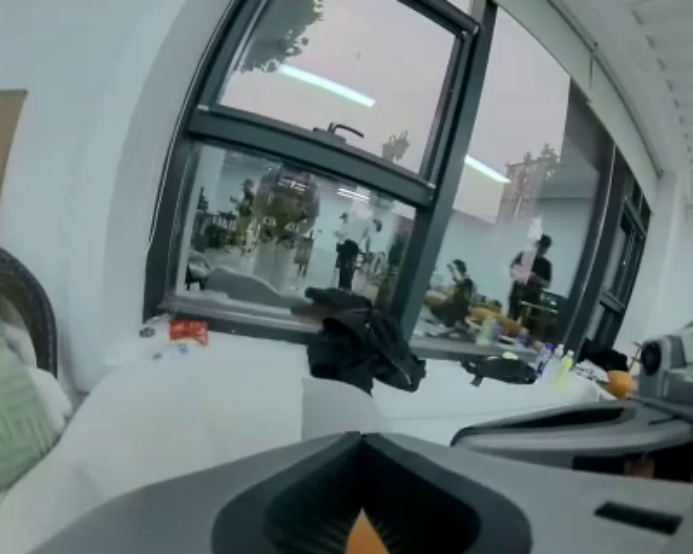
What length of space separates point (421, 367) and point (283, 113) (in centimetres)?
99.9

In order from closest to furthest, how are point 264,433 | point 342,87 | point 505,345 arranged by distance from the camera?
point 264,433 → point 342,87 → point 505,345

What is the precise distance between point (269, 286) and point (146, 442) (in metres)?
0.763

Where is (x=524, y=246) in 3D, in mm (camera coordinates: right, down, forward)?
(1008, -195, 1318)

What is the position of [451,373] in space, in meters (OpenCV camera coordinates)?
(0.456, 0.413, 1.032)

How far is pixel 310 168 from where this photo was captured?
885mm

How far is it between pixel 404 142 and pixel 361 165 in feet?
0.698

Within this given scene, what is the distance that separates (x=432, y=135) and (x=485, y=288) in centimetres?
82.1

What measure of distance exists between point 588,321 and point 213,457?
241.8 centimetres

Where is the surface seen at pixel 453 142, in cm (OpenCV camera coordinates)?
(39.9, -52.4, 91.5)

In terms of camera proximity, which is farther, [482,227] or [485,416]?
[482,227]

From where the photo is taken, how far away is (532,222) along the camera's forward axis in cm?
129.2

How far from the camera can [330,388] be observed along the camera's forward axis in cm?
58.5

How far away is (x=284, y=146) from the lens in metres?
0.789

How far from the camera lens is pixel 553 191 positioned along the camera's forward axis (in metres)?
1.298

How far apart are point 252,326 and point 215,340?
0.443 feet

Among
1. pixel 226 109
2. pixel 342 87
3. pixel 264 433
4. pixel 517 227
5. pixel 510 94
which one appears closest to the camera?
pixel 264 433

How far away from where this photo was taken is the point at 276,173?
3.012ft

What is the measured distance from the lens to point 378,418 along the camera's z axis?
23.45 inches

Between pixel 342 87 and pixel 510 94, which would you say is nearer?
pixel 342 87

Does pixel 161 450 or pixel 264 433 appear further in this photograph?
pixel 264 433

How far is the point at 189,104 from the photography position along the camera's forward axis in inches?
25.50

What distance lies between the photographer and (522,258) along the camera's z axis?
4.398 ft
